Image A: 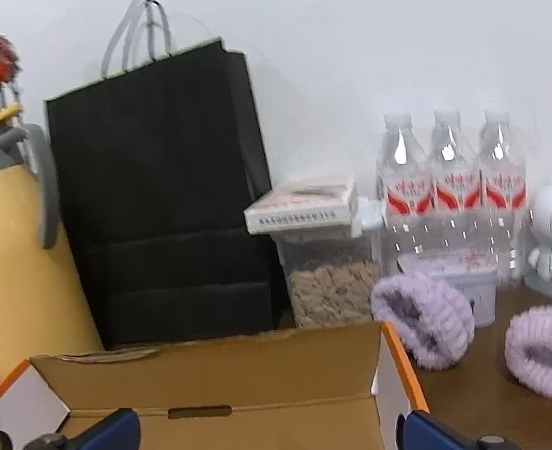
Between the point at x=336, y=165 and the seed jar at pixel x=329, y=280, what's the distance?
roughly 6.6 inches
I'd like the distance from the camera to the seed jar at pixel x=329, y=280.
roughly 16.6 inches
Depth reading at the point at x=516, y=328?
roughly 11.7 inches
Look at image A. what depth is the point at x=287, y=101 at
roughly 20.2 inches
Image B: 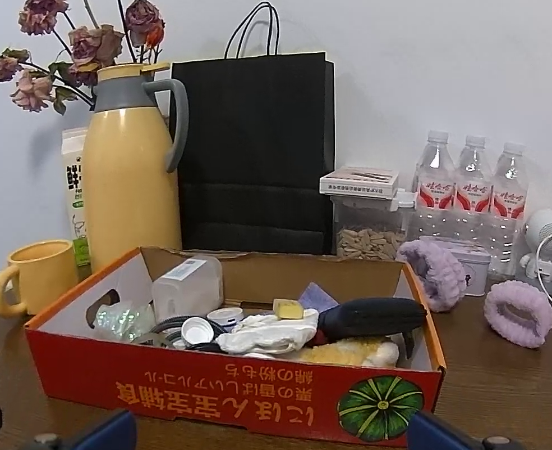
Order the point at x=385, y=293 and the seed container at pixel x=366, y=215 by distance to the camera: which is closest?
the point at x=385, y=293
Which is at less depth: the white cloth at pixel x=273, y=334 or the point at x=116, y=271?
the white cloth at pixel x=273, y=334
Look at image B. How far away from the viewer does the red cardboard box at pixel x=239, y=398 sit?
roughly 10.6 inches
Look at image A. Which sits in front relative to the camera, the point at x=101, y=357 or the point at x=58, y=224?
the point at x=101, y=357
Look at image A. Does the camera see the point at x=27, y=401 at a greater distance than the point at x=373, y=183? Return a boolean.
false
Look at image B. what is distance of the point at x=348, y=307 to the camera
roughly 12.1 inches
